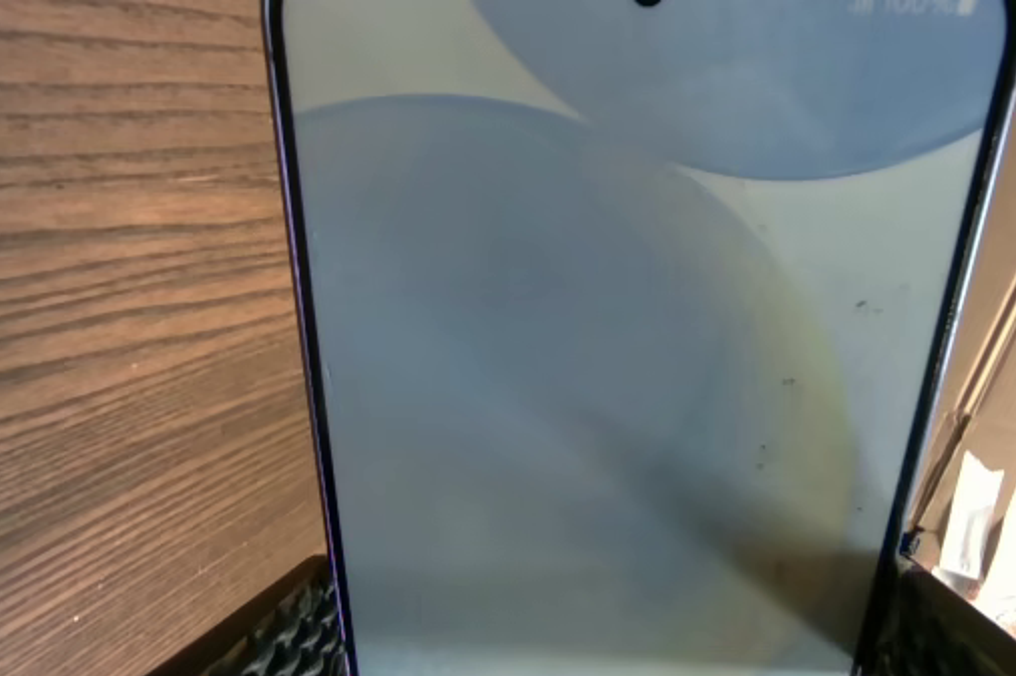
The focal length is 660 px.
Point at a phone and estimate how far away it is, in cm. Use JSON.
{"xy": [639, 197], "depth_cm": 6.8}
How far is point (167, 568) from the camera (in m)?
0.20
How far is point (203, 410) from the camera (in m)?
0.20
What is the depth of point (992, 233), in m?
0.75
